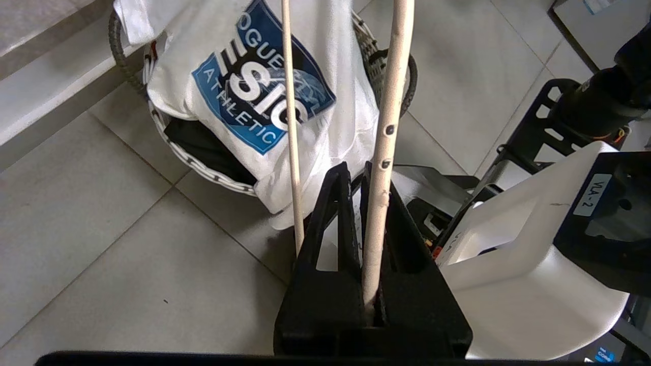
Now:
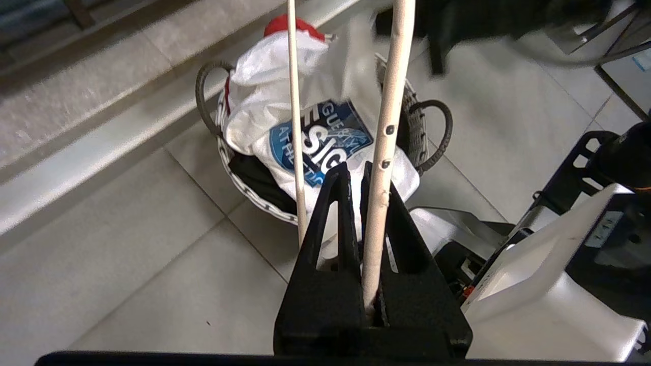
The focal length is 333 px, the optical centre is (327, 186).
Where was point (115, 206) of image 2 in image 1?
[35, 184]
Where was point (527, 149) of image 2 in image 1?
[484, 98]
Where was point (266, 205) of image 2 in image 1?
[215, 176]
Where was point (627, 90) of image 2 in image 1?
[576, 34]
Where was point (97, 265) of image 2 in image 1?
[23, 253]
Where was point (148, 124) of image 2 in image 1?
[63, 84]
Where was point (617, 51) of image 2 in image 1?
out of view
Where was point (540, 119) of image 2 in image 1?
[496, 66]
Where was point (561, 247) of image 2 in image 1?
[542, 212]
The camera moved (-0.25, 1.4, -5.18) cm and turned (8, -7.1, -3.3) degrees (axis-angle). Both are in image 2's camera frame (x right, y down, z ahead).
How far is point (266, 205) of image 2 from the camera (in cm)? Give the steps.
Match in image 1: (215, 176)
Lens distortion: small
Corrected for the turn = (215, 176) rotated by (-8, 7.1, 3.3) degrees = (258, 217)
Shift in y = 217 - 205 = 12 px
Pixels from centre = 217 - 186 = 31 px
Depth = (focal length · move down - pixels from centre · move ahead) / shift = (333 · 1.4 - 31 · (-5.18)) / 12 = (466.2 - (-160.58)) / 12 = 626.78 / 12 = 52.2 cm
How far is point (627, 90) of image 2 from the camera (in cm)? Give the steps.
Match in image 1: (576, 34)
Lens distortion: small
Corrected for the turn = (576, 34) rotated by (-8, 7.1, 3.3) degrees = (639, 90)
Shift in x = 639 - 627 = 12 px
Pixels from centre = 639 - 327 = 312 px
Depth = (focal length · move right - pixels from centre · move ahead) / shift = (333 · (-0.25) - 312 · (-5.18)) / 12 = (-83.25 - (-1616.16)) / 12 = 1532.91 / 12 = 127.7 cm
